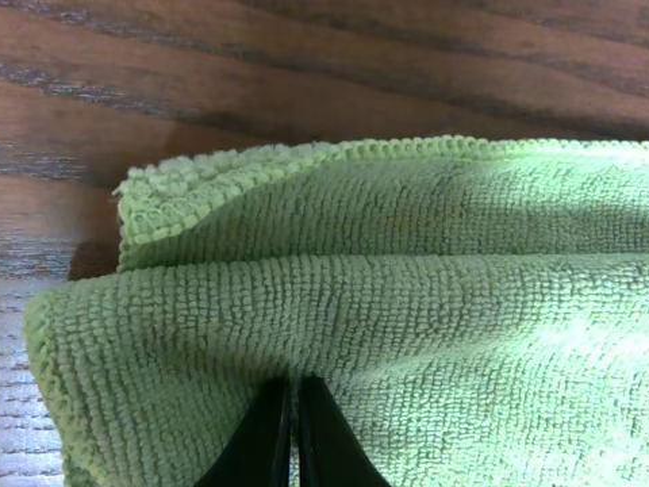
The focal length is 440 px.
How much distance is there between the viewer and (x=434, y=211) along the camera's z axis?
97mm

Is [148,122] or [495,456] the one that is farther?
[495,456]

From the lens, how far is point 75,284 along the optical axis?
76 mm

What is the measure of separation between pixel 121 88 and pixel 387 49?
0.054 meters

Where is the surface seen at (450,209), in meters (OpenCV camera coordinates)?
(0.027, -0.007, 0.098)

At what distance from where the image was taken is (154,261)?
8.2 cm

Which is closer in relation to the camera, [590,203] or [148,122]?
[148,122]

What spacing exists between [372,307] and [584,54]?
0.077 m

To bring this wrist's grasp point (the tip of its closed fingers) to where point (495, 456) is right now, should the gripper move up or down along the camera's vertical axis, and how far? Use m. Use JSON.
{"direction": "down", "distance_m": 0.018}

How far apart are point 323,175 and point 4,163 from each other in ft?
0.197

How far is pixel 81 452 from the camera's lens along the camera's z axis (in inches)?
2.99

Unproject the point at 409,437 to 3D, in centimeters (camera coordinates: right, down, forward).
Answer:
(1.9, 4.4, 10.1)

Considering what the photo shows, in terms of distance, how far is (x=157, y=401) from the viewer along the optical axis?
0.079m

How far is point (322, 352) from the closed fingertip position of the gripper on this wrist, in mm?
16

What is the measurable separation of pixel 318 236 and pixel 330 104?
0.027 meters

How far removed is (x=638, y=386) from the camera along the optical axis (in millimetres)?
116

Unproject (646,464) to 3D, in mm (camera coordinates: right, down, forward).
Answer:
(85, 59, 122)

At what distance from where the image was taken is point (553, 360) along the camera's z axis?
106mm

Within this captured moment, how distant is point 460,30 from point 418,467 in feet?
0.323

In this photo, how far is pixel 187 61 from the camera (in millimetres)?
82

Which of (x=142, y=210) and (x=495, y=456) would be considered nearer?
(x=142, y=210)

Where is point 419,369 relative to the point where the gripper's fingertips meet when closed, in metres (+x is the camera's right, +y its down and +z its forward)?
(0.029, -0.006, 0.002)

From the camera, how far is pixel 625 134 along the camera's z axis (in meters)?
0.111

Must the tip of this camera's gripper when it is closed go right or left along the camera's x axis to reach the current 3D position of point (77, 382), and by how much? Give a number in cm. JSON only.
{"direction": "left", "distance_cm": 3.5}
